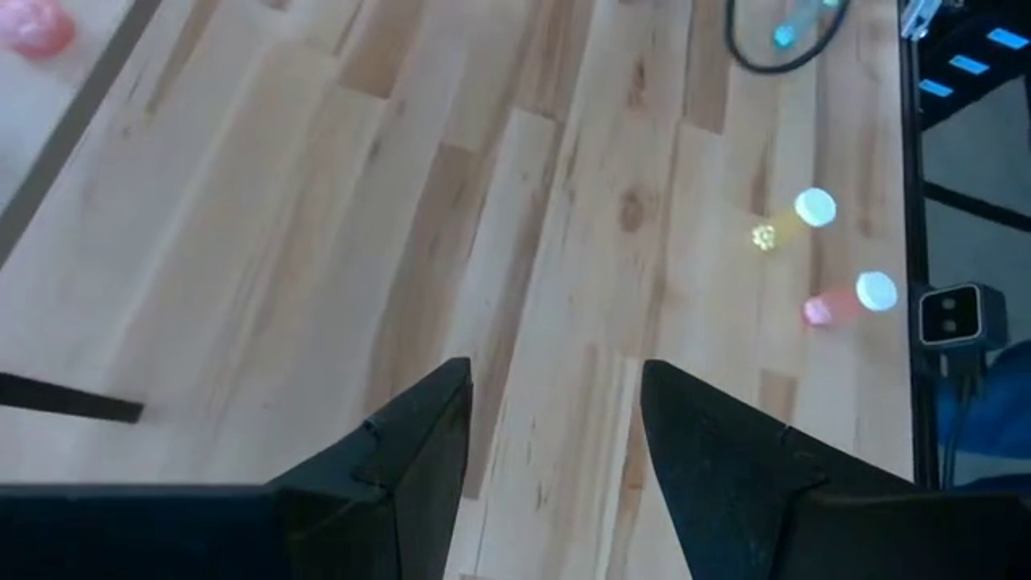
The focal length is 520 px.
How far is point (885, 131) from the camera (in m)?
0.486
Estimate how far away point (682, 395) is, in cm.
8.8
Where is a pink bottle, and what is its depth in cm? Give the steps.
Location: (840, 305)
Endpoints: (803, 312), (894, 285)
Size in the image = √((894 - 803)² + (312 - 285)²) = 95 px
True size ≈ 6.4 cm
Distance from the camera = focal length × true size / size in the image = 520 × 6.4 / 95 = 35.0 cm
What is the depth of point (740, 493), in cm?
7.2
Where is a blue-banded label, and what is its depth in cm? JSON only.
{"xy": [943, 89], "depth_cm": 67.9}
